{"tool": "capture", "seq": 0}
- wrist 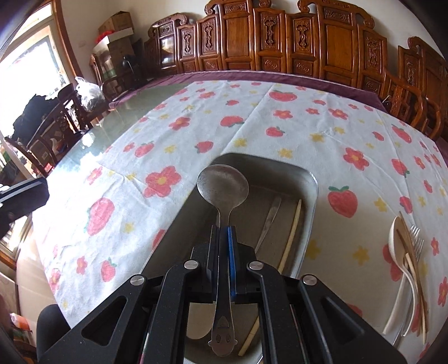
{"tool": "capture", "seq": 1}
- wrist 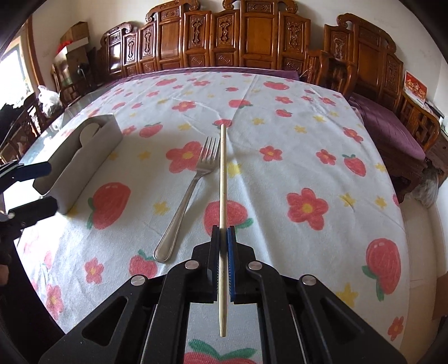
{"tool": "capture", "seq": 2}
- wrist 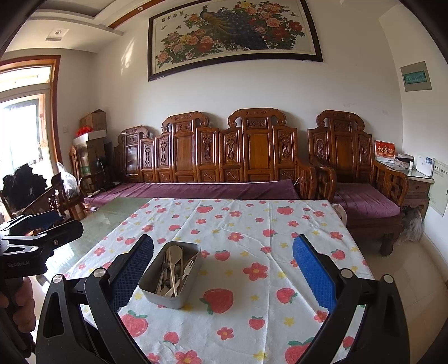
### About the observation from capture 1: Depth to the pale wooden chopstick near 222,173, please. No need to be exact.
15 cm

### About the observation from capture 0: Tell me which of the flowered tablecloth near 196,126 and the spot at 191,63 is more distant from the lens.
the spot at 191,63

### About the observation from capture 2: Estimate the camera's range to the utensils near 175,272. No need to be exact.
43 cm

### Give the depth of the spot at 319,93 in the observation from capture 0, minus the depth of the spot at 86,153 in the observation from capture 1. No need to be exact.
20 cm

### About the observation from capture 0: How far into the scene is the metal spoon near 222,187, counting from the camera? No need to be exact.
14 cm

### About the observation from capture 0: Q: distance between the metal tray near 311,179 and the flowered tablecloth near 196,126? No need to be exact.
28 cm

